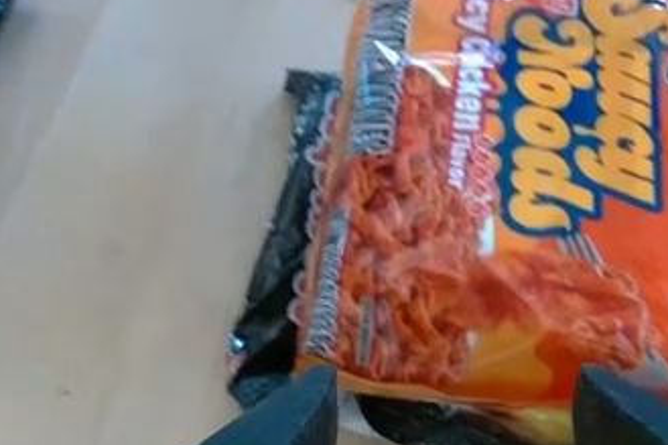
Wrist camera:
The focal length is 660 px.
<question>How far does the hand have to reach forward to get level with the orange packet at 549,187, in cm? Roughly is fine.</question>
<answer>Ignoring sideways offset, the orange packet at 549,187 is ahead of the fingertips along the gripper's axis by 6 cm.</answer>
<question>How far does the orange packet at 549,187 sit to either side of the jaws, in cm? Roughly is fine.</question>
<answer>Seen from the wrist camera, the orange packet at 549,187 is offset from the fingertips by 3 cm right.</answer>
<question>Need the vertical delta between the gripper's pointing axis and the orange packet at 549,187 in end-effector coordinates. Use cm. Roughly is fine.</question>
<answer>In the end effector frame, the vertical misalignment between the approach axis and the orange packet at 549,187 is 2 cm up.</answer>
